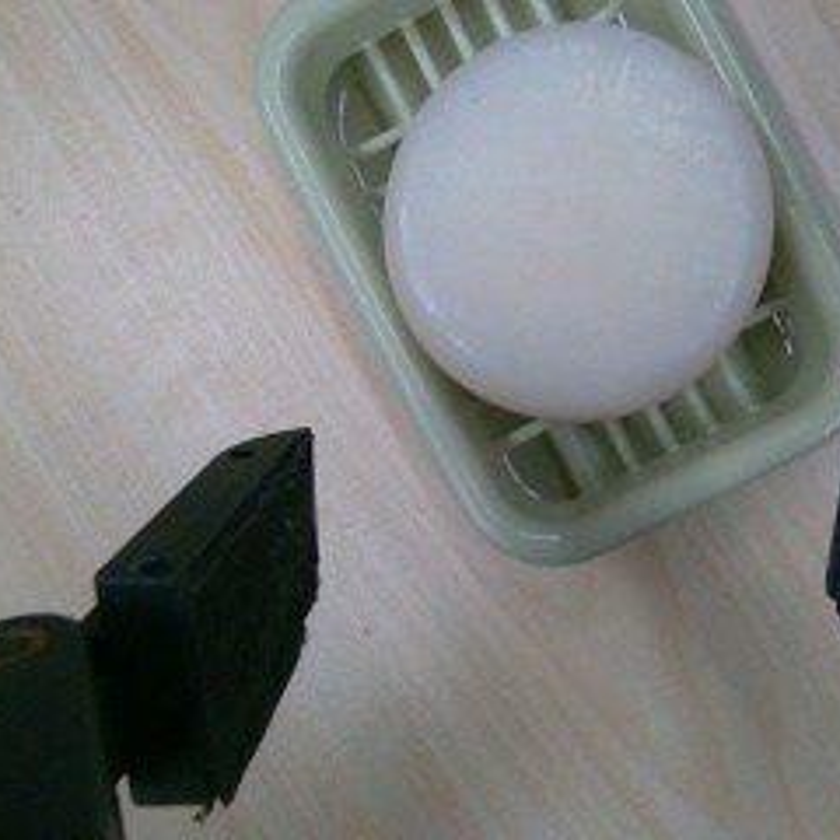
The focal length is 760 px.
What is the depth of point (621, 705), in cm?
17.8
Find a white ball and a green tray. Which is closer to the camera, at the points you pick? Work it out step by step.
White ball: pixel (579, 208), depth ≈ 12.2 cm
Green tray: pixel (565, 488), depth ≈ 16.0 cm
Compare the depths: 12.2 < 16.0
Closer to the camera: white ball
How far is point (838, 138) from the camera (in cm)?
16.6
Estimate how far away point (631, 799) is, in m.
0.18
